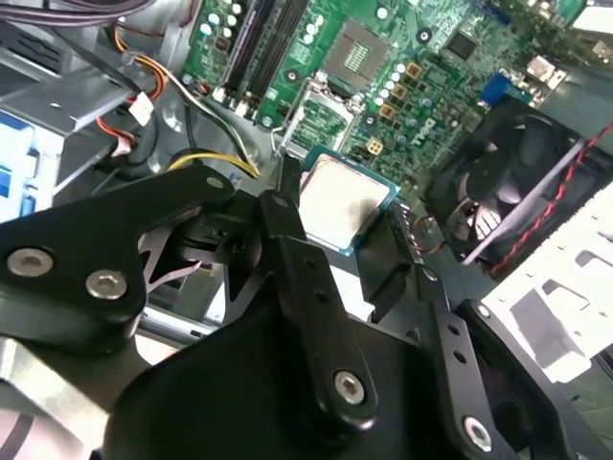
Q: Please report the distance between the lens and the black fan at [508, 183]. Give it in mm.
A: 228 millimetres
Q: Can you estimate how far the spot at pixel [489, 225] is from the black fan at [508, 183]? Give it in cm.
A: 2.8 centimetres
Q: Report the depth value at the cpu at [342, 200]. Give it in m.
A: 0.146 metres
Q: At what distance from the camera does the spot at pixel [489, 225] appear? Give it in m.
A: 0.227 metres
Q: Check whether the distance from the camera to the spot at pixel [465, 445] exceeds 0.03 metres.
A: yep
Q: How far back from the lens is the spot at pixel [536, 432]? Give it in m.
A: 0.086 metres
